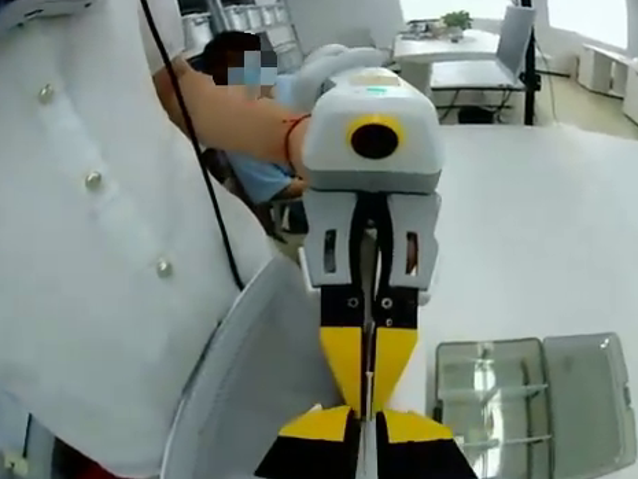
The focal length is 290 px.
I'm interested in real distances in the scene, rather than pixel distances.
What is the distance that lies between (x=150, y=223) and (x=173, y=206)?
0.028 meters

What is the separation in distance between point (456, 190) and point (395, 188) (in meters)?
0.392

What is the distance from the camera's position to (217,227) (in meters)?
0.254

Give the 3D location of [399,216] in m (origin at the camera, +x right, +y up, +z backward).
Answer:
(0.045, 0.014, -0.161)

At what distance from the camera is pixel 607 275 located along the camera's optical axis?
0.866 feet

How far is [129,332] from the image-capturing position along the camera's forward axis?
164mm

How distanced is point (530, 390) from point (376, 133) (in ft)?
0.892

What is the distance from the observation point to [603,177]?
39.3 cm

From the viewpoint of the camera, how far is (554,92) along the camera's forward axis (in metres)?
2.442

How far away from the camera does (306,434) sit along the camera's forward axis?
78 mm

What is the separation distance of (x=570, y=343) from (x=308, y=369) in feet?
0.959

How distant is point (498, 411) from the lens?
0.221m

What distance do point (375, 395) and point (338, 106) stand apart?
0.459ft

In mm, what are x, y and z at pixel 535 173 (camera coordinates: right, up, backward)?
(426, 152, -459)

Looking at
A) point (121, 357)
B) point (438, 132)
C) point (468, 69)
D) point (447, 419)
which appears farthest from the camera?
point (468, 69)

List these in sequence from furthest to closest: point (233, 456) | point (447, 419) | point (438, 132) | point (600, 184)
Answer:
1. point (600, 184)
2. point (447, 419)
3. point (233, 456)
4. point (438, 132)

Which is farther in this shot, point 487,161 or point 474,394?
point 487,161

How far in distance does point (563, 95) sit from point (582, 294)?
12.749ft

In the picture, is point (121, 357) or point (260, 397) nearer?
point (121, 357)

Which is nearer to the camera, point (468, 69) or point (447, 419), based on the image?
point (447, 419)

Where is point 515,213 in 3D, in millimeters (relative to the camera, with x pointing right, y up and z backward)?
(322, 54, -405)

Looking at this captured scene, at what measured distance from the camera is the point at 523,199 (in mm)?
420

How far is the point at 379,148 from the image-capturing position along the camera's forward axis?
0.440 feet
